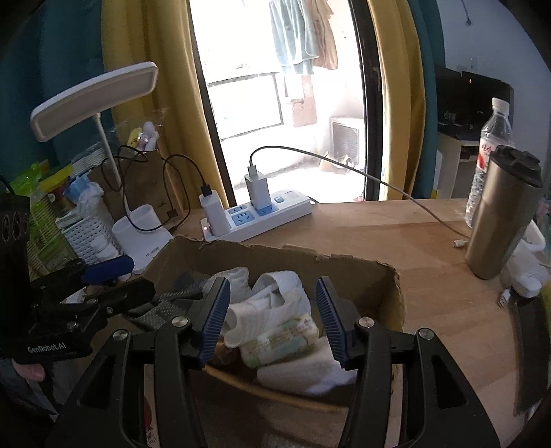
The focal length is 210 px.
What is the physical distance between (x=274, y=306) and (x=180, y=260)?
0.531 ft

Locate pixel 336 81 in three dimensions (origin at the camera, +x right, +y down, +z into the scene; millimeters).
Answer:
(445, -990, 1172)

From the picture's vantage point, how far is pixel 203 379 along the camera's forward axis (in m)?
0.168

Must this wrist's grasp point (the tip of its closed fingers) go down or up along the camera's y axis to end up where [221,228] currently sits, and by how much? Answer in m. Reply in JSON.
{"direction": "up", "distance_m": 0.031}

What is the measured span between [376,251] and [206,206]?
246 millimetres

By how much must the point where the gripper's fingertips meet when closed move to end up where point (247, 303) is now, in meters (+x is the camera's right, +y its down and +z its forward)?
(-0.022, 0.029, 0.039)

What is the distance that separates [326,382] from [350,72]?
156.0 cm

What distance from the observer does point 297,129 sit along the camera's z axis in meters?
1.623

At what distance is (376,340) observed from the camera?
63 mm

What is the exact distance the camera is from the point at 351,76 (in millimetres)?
1094

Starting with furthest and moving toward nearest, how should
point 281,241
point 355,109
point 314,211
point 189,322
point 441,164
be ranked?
point 355,109
point 441,164
point 314,211
point 281,241
point 189,322

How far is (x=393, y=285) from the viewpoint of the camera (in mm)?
156

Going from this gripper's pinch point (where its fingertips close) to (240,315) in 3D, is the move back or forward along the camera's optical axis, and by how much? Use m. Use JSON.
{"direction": "forward", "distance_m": 0.026}

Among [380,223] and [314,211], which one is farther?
[314,211]

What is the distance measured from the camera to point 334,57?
1.042 metres

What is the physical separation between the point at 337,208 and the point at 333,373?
293mm

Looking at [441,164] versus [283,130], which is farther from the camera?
[283,130]

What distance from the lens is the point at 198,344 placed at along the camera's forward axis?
6.8 cm

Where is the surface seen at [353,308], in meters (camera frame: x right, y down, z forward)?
(0.036, 0.037, 0.085)

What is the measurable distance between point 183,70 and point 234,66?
1348 mm

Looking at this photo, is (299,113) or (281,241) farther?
(299,113)

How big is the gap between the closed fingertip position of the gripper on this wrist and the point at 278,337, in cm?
5.6

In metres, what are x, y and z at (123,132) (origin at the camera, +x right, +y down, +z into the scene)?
(-0.291, -0.181, 0.310)

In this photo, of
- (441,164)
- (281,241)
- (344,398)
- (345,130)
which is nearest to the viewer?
(344,398)

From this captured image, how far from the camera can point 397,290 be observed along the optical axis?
0.480 feet

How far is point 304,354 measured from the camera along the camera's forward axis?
143 mm

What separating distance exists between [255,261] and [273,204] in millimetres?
157
